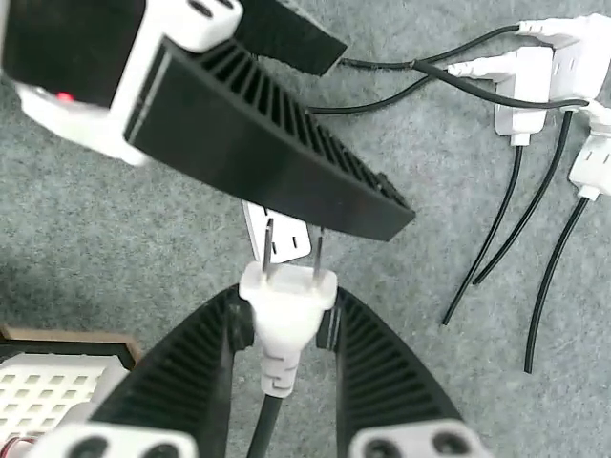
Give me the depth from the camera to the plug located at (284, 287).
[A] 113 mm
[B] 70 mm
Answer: A
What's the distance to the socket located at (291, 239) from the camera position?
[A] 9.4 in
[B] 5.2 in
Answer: A
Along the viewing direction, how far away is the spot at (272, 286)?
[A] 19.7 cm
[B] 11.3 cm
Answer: B
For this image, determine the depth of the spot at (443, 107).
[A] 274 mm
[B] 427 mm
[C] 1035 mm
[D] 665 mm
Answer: A
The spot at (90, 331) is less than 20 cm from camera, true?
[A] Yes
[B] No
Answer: B
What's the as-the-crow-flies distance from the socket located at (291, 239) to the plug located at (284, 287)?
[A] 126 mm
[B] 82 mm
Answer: A
